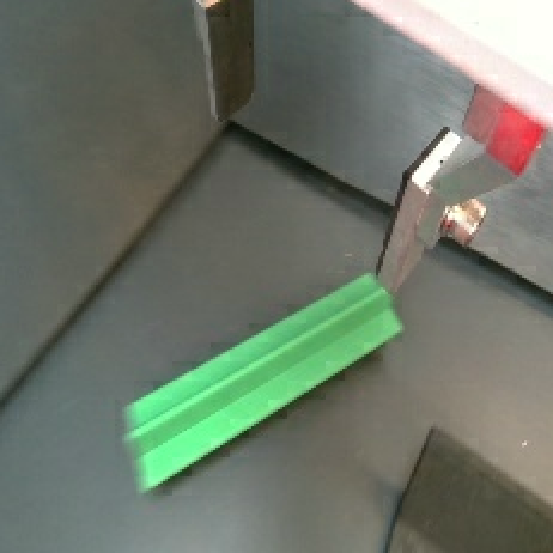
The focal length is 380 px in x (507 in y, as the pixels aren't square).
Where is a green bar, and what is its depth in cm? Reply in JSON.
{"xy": [197, 412], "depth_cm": 18.8}
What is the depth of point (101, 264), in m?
0.247
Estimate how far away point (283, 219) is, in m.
0.284
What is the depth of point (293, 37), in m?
0.300
